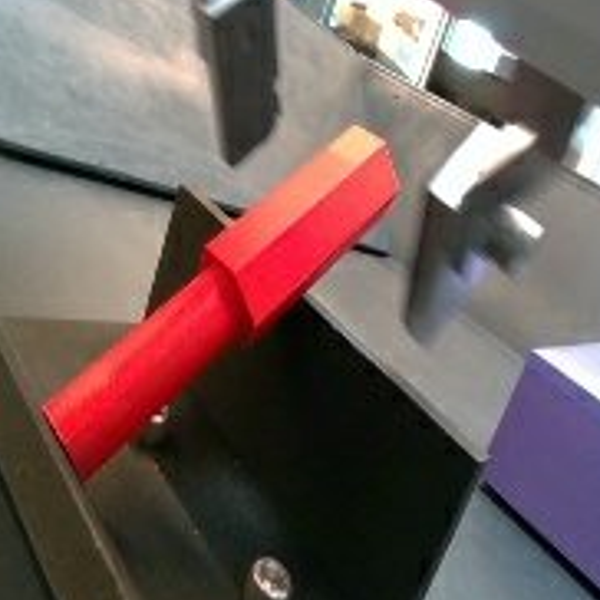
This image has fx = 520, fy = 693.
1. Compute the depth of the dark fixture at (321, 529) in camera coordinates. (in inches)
The depth is 5.3 inches.
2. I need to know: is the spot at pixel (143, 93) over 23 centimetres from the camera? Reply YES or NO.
YES
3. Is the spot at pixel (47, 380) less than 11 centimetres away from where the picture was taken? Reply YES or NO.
NO
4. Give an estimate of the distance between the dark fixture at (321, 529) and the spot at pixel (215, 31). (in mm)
approx 104 millimetres
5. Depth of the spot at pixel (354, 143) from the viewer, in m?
Somewhere near 0.147 metres.
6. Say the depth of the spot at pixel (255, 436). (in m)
It's 0.149 metres away.
